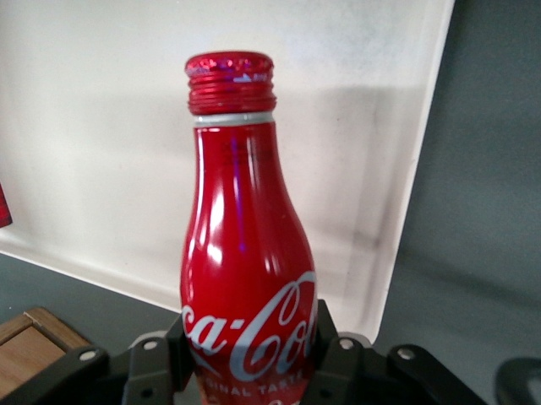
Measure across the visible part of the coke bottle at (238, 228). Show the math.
Actual size ~ 3.6 cm
Endpoints: (188, 228), (302, 228)
Size in the image = 302 - 188 = 114 px
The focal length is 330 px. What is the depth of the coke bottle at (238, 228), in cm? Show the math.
Depth = focal length * actual size / size in the image = 330 * 3.6 / 114 = 10.4 cm
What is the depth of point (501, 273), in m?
0.17
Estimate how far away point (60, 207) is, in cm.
26.0
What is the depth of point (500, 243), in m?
0.16
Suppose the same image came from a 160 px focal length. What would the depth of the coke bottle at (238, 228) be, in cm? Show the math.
Depth = focal length * actual size / size in the image = 160 * 3.6 / 114 = 5.1 cm
